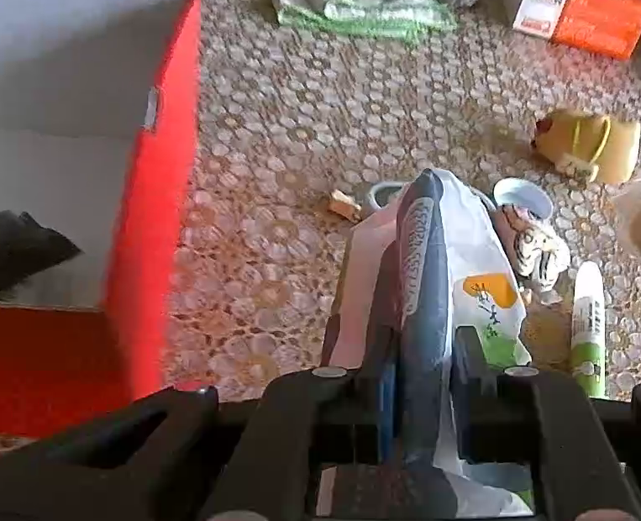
The camera sees the point at (139,354) at a depth of 22cm.
The nearer to the camera, of the point at (545,155) and the point at (173,312), is the point at (173,312).
Looking at the point at (297,501) and the point at (138,333), the one further back is the point at (138,333).
Along the camera's viewing axis, the point at (277,65) is 45cm out.
The point at (298,238) sits 34cm from the camera.
